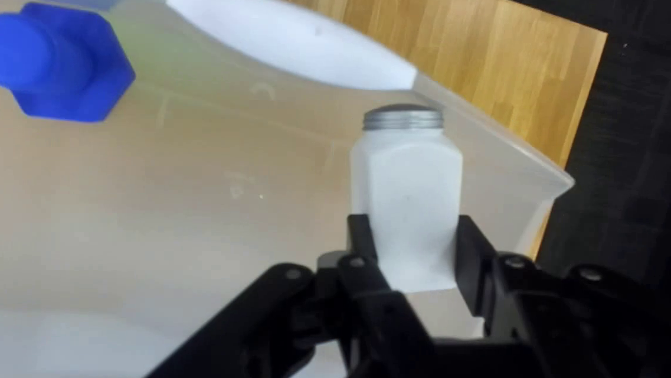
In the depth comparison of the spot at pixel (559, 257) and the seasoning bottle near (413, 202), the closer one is the seasoning bottle near (413, 202).
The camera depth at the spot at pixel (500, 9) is 18.4 in.
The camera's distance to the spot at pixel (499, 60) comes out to 19.0 in.
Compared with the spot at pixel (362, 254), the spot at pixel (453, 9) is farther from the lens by 12.6 in.
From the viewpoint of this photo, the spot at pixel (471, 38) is 18.4 in away.
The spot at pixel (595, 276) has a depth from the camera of 4.7 in.
